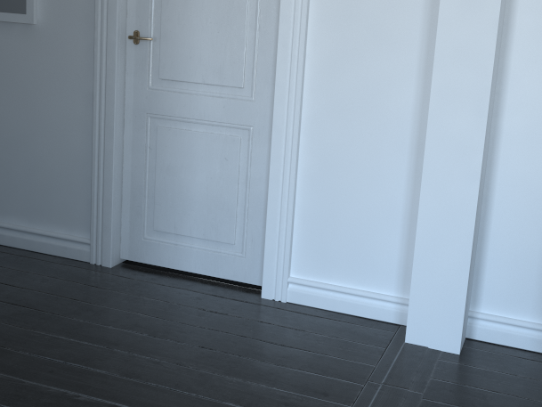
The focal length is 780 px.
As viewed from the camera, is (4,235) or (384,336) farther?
(4,235)

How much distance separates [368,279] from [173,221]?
998 mm

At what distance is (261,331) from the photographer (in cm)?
326

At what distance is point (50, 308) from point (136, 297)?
0.38 metres

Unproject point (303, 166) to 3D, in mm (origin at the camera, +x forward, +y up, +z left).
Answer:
(3446, 162, -146)

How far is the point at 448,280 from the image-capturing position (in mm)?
3110

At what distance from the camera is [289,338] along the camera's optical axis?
321cm

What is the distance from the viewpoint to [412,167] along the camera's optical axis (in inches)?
129

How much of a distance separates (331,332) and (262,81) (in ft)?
3.73

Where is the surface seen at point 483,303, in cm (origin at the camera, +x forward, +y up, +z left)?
(328, -42, -89)

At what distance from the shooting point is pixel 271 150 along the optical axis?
345cm

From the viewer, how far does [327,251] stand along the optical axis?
349 cm

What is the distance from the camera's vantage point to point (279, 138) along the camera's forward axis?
3.43 meters

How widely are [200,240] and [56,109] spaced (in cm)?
96

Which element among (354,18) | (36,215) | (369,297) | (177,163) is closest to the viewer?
(354,18)

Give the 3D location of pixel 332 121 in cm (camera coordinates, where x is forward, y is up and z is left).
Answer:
(335, 35, -26)

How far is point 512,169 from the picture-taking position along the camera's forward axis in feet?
10.2

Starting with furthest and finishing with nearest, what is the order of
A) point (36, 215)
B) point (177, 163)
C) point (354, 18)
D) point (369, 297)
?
point (36, 215)
point (177, 163)
point (369, 297)
point (354, 18)

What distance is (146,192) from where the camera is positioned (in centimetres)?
383

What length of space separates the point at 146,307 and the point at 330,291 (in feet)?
2.66

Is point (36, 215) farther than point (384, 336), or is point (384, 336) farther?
point (36, 215)

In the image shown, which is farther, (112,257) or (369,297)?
(112,257)

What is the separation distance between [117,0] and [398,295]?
1.84 metres
